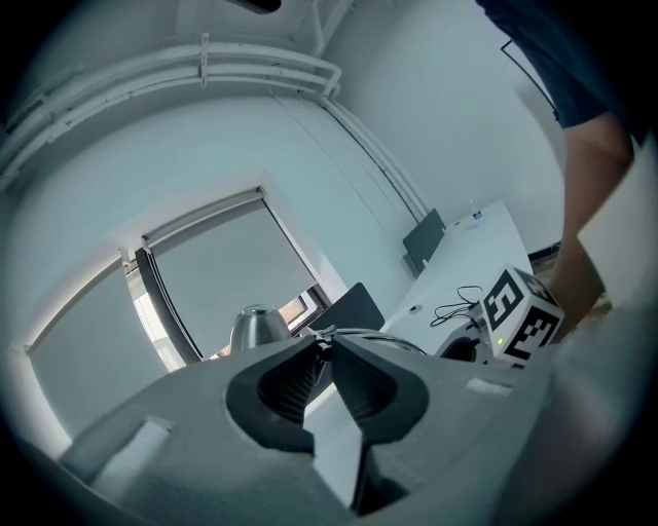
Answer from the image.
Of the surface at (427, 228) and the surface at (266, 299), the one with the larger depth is the surface at (427, 228).
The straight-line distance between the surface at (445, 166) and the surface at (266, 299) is 70.4 inches.
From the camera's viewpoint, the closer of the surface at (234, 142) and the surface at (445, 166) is the surface at (234, 142).
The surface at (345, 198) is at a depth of 37.0 inches.
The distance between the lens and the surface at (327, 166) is 38.4 inches.
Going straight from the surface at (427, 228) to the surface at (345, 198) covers 26.7 inches.
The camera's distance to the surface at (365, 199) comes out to 40.7 inches.
